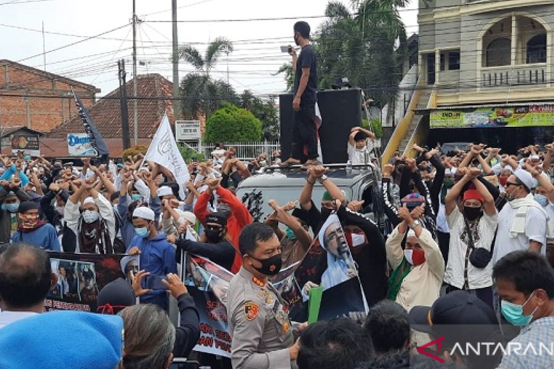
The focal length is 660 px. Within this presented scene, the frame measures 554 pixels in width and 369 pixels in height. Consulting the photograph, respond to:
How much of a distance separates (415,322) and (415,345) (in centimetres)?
27

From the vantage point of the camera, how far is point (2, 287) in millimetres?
2906

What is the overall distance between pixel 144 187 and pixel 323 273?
14.2 feet

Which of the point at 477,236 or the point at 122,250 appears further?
the point at 122,250

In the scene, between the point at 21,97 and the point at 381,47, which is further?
the point at 21,97

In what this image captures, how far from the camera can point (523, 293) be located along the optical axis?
10.0 ft

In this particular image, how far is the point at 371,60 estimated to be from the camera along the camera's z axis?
112 ft

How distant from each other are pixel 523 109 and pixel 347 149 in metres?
21.4

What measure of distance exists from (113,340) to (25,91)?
1818 inches

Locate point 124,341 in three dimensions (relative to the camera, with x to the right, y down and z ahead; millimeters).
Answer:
(-612, 633, 2676)

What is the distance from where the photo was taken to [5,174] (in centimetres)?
1061

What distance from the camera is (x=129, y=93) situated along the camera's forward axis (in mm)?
43781

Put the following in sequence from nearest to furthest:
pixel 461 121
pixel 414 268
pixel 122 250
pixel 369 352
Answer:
pixel 369 352 → pixel 414 268 → pixel 122 250 → pixel 461 121

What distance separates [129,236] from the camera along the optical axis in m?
7.37

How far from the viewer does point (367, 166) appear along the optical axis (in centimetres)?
763

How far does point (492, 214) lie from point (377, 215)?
1.47 m

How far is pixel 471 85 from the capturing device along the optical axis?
3169 centimetres

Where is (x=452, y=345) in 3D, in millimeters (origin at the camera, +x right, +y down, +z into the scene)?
(758, 693, 2860)

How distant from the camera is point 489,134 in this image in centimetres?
3056

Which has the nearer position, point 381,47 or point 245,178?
point 245,178

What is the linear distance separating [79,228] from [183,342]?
4300mm

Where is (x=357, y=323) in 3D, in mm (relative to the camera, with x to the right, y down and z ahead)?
(353, 612, 2925)

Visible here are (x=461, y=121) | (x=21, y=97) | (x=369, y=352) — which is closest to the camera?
(x=369, y=352)
